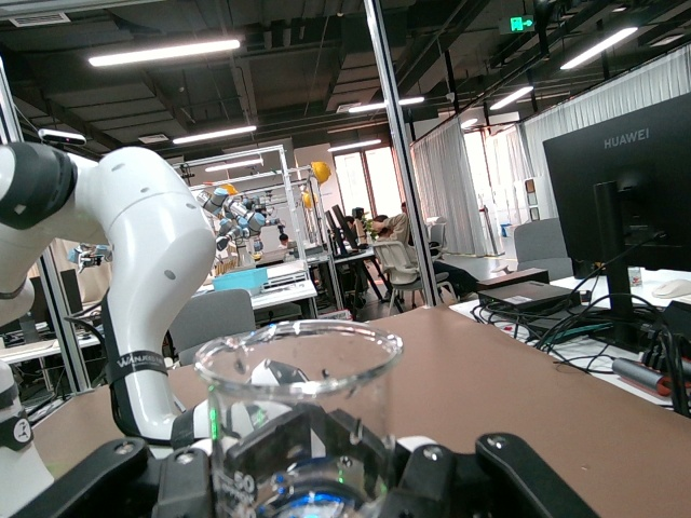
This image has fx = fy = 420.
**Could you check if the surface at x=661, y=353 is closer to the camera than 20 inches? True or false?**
False

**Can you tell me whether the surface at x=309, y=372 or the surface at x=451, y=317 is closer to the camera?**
The surface at x=309, y=372

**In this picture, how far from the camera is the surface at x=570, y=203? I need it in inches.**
40.4 inches

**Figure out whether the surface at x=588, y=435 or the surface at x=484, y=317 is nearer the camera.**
The surface at x=588, y=435

